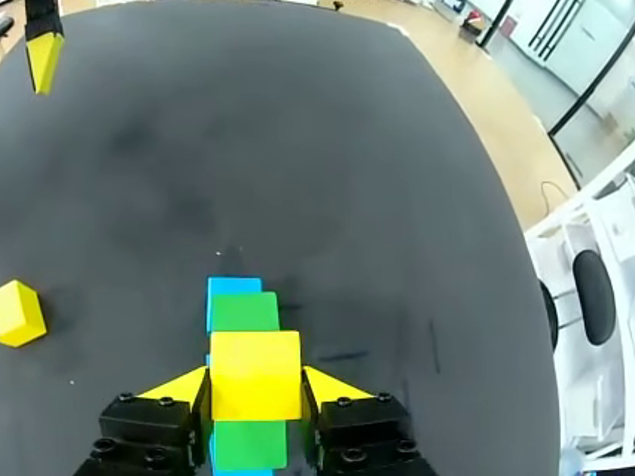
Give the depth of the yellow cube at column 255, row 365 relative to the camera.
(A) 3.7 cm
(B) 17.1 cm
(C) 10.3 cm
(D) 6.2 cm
C
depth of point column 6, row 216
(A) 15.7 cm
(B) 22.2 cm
A
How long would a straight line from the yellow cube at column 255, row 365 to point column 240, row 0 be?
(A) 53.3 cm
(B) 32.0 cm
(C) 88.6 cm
A
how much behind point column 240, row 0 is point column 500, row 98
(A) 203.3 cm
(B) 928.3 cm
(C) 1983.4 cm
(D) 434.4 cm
A
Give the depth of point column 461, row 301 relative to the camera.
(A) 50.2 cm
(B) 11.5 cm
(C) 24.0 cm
C
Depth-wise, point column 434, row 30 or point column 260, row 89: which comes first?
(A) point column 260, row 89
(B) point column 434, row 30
A
